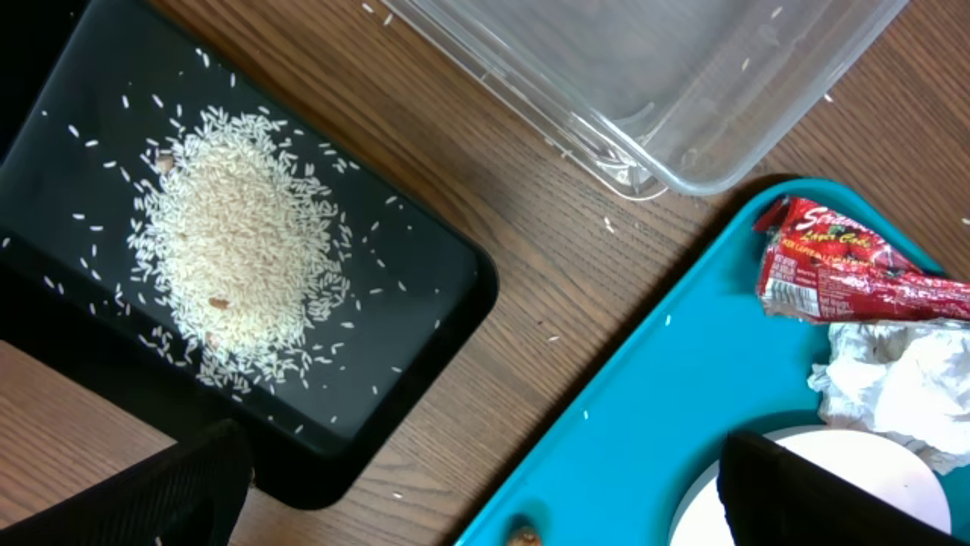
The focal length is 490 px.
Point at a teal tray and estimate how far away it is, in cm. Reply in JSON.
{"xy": [702, 378], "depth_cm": 31.1}
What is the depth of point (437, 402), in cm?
31.1
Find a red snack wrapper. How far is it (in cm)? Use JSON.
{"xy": [837, 278], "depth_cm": 27.8}
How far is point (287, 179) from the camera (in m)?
0.272
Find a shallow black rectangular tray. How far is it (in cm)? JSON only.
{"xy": [129, 58], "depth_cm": 25.6}
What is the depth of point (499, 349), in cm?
30.4
